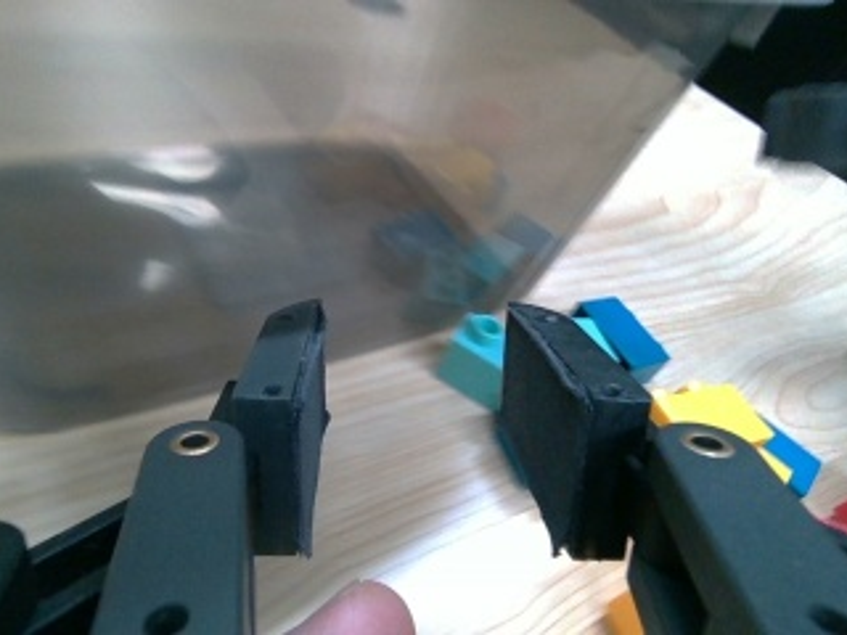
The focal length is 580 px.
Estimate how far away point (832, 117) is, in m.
0.170
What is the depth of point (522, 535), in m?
0.159
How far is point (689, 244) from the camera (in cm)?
29.4
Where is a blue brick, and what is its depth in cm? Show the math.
Pixel: (469, 371)
Edge pixels: (468, 396), (474, 315)
Size in the image = √((474 − 468)² + (396 − 315)²) = 81 px
Real size ≈ 2.7 cm
Distance = focal length × real size / size in the image = 580 × 2.7 / 81 = 19.3 cm
